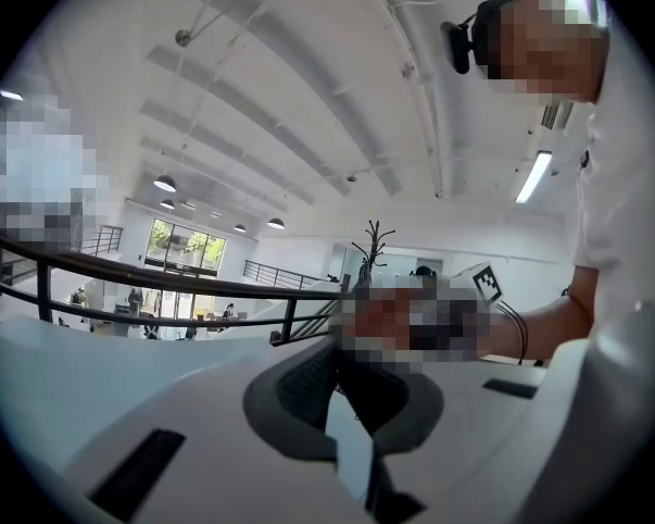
Question: depth from camera for the point at (348, 279)
(a) 2.66 metres
(b) 4.47 metres
(c) 1.58 metres
Answer: b

Question: depth from camera for the point at (323, 269)
(a) 2.39 metres
(b) 1.11 metres
(c) 5.15 metres
(d) 11.11 metres
Answer: c

Question: depth from camera for the point at (221, 249)
(a) 3.68 metres
(b) 7.00 metres
Answer: b

Question: depth from camera for the point at (287, 298)
(a) 0.74 metres
(b) 1.13 metres
(c) 0.49 metres
Answer: b

Question: depth from camera for the point at (324, 122)
(a) 4.57 metres
(b) 1.30 metres
(c) 0.69 metres
(d) 2.44 metres
Answer: d

Question: depth from camera for the point at (340, 142)
(a) 5.40 metres
(b) 2.89 metres
(c) 10.11 metres
Answer: b

Question: Distance of the point at (215, 260) from the lens?
(a) 6.90 metres
(b) 3.16 metres
Answer: a

Question: How much is the distance from the point at (340, 142) to the point at (323, 269)?
(a) 3.52 metres
(b) 6.23 metres
Answer: a

